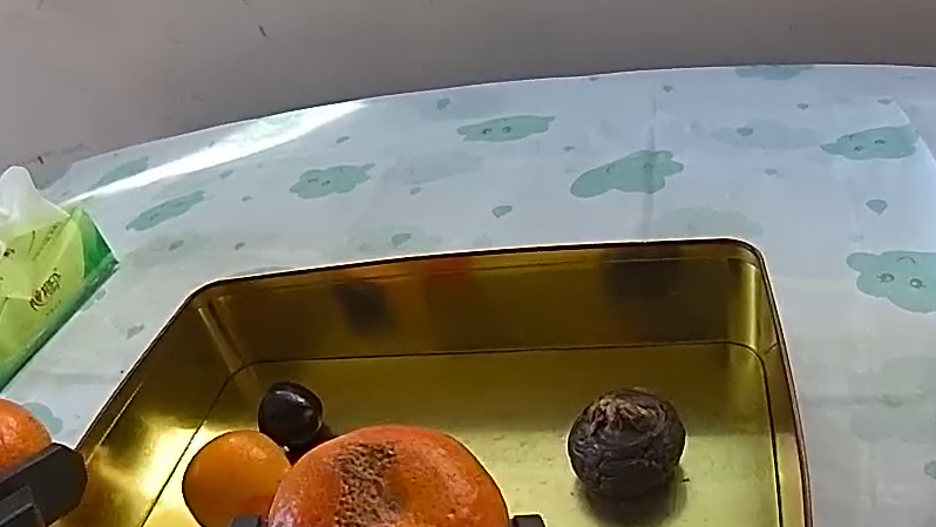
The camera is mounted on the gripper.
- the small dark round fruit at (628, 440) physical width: 1.5 inches
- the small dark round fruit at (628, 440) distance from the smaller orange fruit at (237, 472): 5.1 inches
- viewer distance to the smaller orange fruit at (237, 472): 9.6 inches
